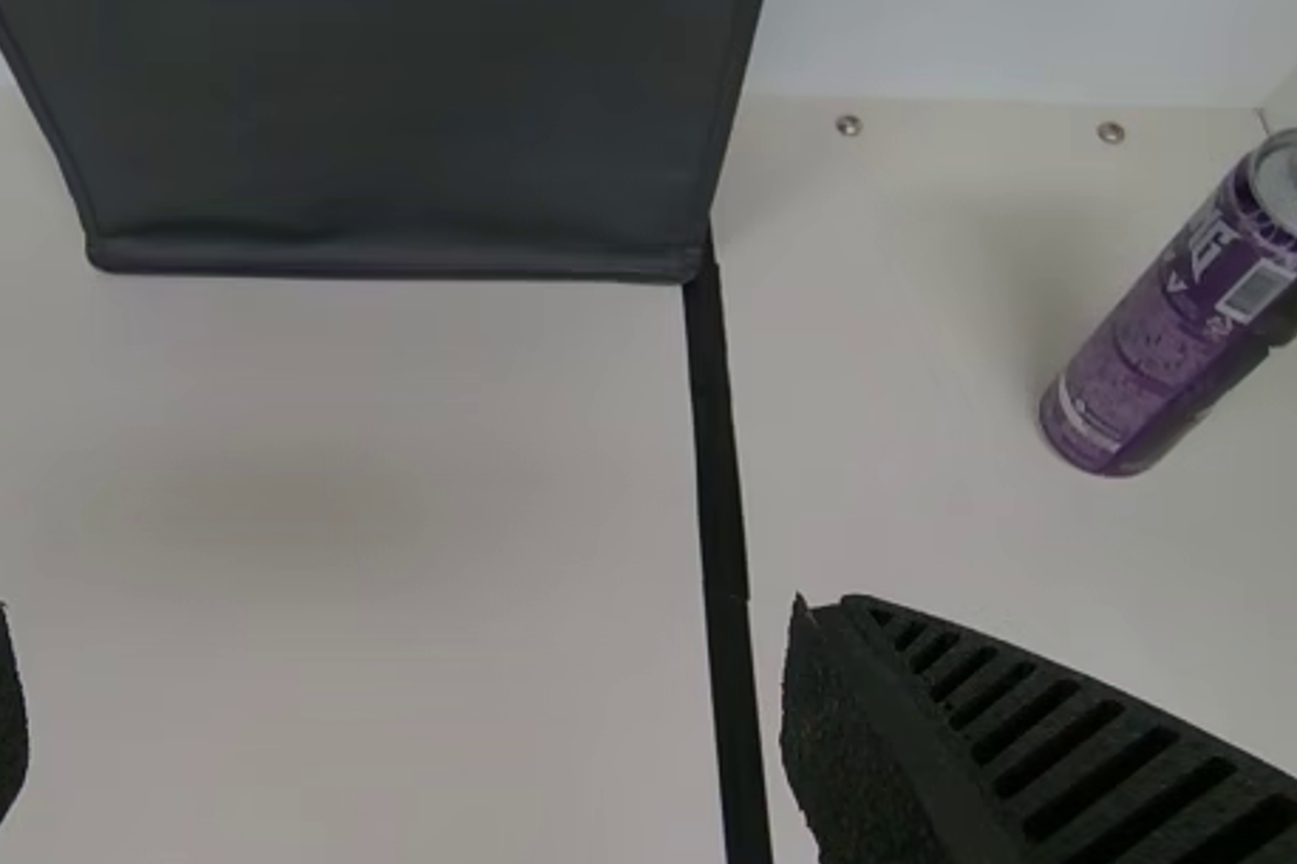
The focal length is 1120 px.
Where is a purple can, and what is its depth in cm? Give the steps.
Pixel: (1190, 338)
Opposite edges: (1167, 247), (1269, 349)
Size in the image = sqrt((1269 - 1167)^2 + (349 - 247)^2) = 144 px
Physical size: about 5.2 cm
Distance from the camera = focal length * physical size / size in the image = 1120 * 5.2 / 144 = 40.4 cm
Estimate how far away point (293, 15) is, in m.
0.40
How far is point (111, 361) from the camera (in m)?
0.51
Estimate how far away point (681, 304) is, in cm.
53.1
